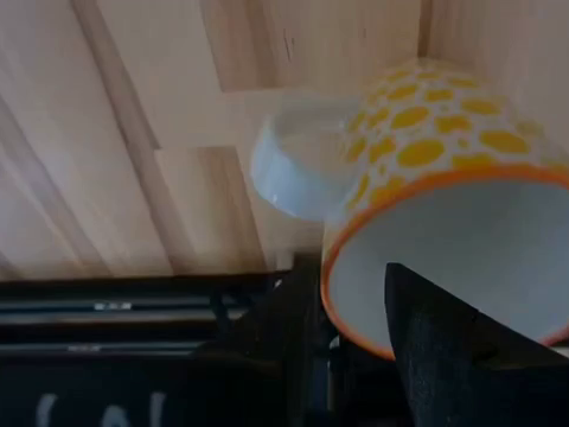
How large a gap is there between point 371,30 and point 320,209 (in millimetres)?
99

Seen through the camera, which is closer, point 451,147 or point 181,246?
point 451,147

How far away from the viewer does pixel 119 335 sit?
0.310 m

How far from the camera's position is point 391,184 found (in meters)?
0.097

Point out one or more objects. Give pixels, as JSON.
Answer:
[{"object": "white handle", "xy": [291, 166]}]

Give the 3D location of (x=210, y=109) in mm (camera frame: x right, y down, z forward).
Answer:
(-37, -52, 199)

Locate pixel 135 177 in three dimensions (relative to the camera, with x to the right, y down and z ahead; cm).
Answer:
(-8.5, -2.1, 23.1)

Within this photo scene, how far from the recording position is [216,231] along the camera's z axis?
0.253 m

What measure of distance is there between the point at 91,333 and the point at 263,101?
236 millimetres

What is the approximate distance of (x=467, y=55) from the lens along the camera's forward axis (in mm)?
167

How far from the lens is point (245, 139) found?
20.8cm

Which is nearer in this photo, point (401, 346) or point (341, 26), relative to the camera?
point (401, 346)

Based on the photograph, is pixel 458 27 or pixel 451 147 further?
pixel 458 27

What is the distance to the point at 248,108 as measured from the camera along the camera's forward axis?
19.6 centimetres

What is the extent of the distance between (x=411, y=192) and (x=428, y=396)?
0.152ft

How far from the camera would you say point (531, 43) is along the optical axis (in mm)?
160

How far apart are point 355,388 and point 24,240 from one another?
23.7 cm

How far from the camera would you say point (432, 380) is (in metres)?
0.075
